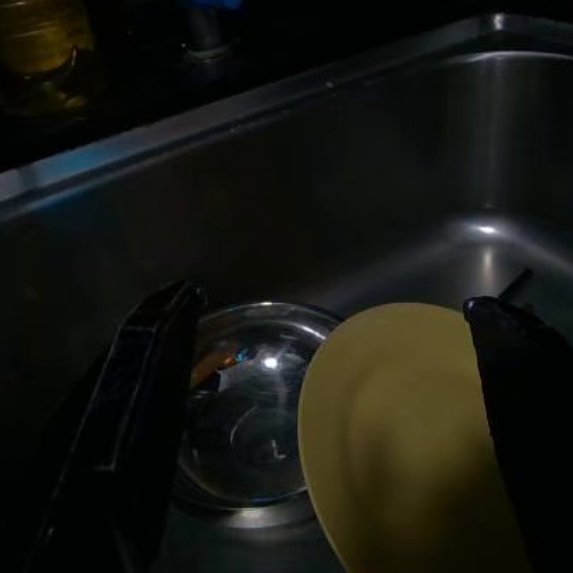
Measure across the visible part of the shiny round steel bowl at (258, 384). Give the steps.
Real span: about 16.1 cm
Endpoints: (237, 522), (272, 302)
Span in the image = sqrt((272 - 237)^2 + (522 - 302)^2) = 223 px
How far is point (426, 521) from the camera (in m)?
0.309
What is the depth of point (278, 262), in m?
0.485
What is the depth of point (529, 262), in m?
0.515
